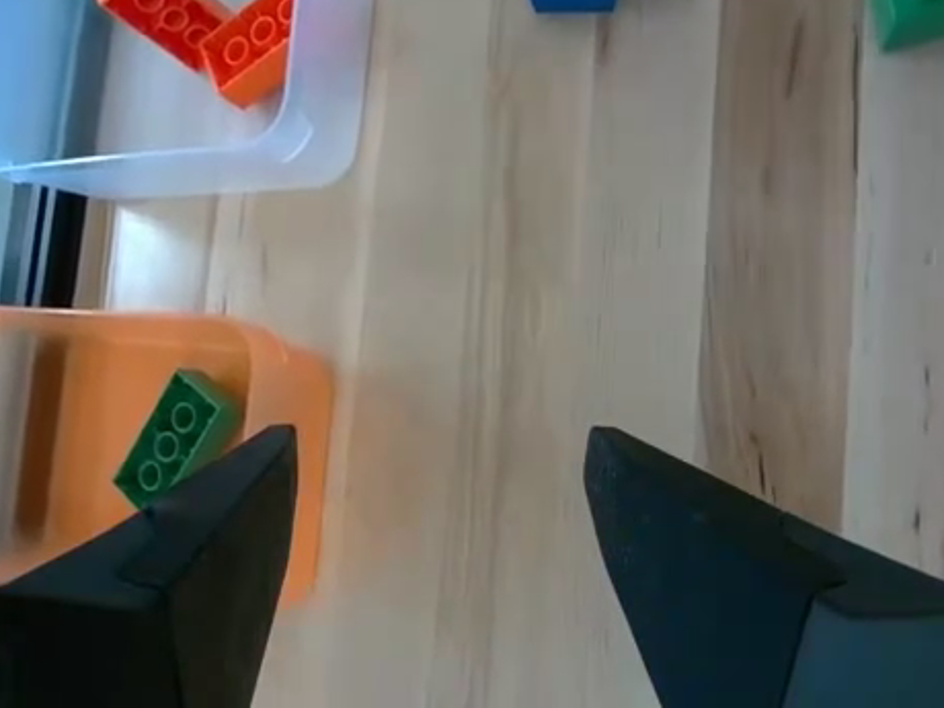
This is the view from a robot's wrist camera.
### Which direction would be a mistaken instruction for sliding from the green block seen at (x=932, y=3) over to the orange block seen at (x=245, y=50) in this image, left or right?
Right.

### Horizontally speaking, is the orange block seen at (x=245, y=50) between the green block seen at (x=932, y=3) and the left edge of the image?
Yes.

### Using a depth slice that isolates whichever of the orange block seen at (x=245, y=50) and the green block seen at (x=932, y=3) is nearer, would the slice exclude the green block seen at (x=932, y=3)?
No.

